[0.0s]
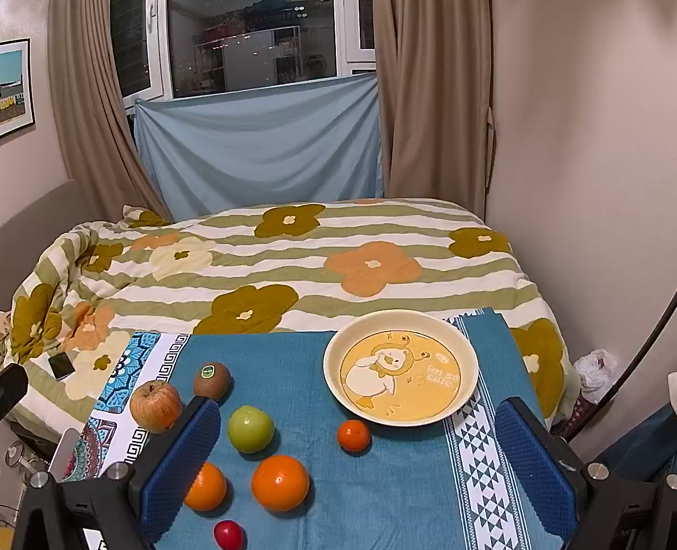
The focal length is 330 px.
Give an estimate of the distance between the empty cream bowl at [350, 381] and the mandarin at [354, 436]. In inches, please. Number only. 3.8
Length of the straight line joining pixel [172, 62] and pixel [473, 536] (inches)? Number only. 80.0
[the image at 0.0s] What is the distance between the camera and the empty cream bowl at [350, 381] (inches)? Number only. 16.3
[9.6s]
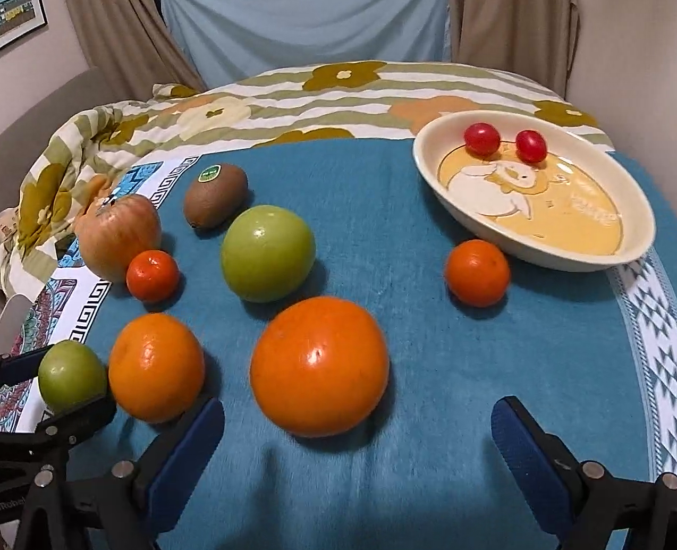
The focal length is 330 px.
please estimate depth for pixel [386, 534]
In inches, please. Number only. 4.2
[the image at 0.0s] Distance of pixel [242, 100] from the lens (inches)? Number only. 56.1
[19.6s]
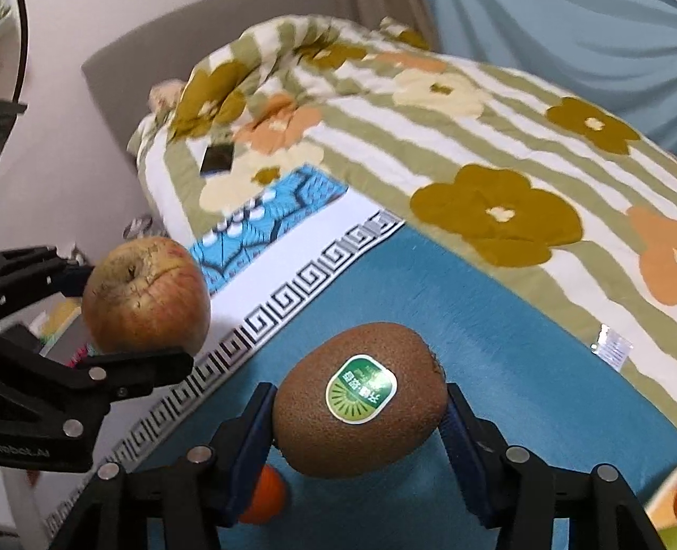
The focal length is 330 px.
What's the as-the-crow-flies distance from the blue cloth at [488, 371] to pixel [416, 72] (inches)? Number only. 36.6
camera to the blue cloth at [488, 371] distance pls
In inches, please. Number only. 7.0
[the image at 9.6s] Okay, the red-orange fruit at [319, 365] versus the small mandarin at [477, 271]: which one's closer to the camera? red-orange fruit
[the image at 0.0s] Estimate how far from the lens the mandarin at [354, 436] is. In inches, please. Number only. 12.7
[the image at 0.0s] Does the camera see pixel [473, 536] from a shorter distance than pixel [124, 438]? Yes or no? yes
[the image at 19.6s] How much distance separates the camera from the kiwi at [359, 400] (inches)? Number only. 3.5
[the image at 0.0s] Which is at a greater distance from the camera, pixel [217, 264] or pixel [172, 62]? pixel [172, 62]
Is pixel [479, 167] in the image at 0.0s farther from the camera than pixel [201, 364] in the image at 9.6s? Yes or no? yes
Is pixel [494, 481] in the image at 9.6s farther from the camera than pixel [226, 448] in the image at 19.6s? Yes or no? yes
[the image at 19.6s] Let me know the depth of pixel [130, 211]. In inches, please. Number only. 43.0
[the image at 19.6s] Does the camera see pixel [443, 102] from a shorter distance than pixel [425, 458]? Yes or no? no
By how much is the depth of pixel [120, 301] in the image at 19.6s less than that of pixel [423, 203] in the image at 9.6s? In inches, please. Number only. 4.6
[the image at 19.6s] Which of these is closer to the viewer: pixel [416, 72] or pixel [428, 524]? pixel [428, 524]
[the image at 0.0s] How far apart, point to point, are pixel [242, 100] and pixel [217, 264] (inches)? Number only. 35.7
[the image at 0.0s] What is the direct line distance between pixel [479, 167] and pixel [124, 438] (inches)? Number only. 63.3
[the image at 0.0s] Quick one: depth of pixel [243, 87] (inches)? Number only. 56.0
